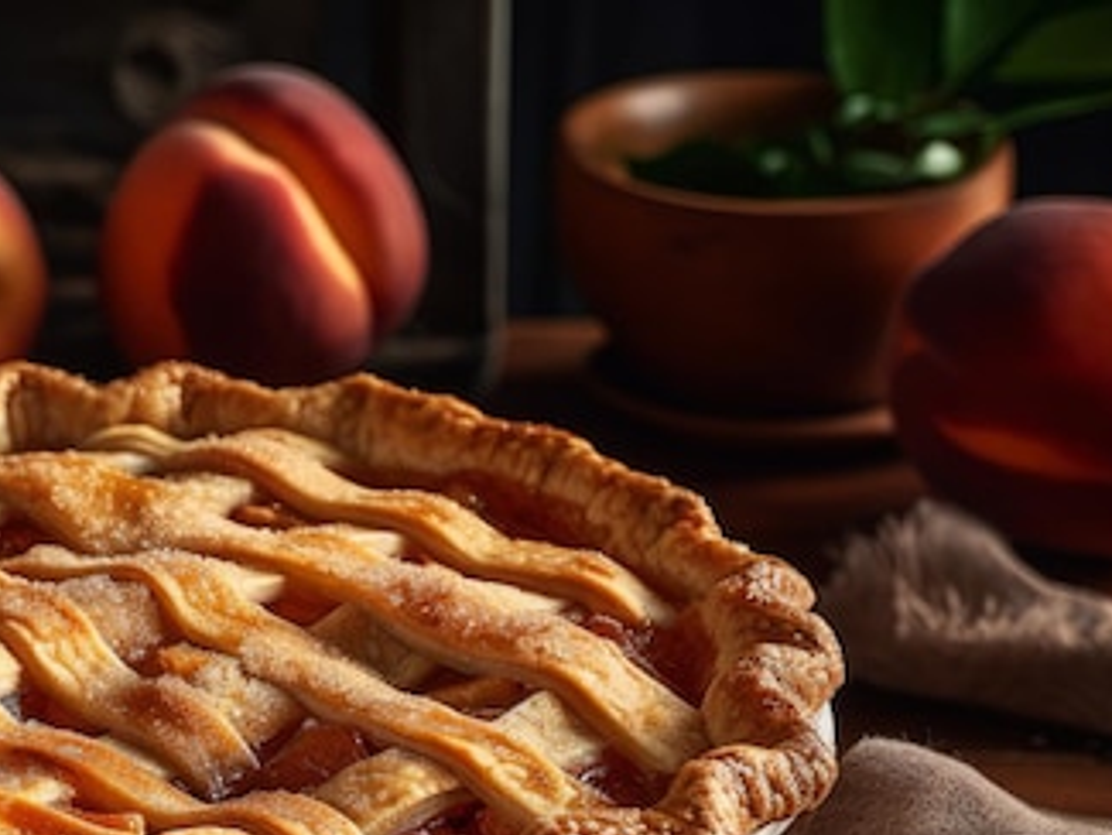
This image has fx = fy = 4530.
farther target (the terracotta pot, the golden baked crust at pixel 59,692):
The terracotta pot.
Euclidean distance the terracotta pot at pixel 744,251 to the golden baked crust at pixel 59,692:
12.0 inches.
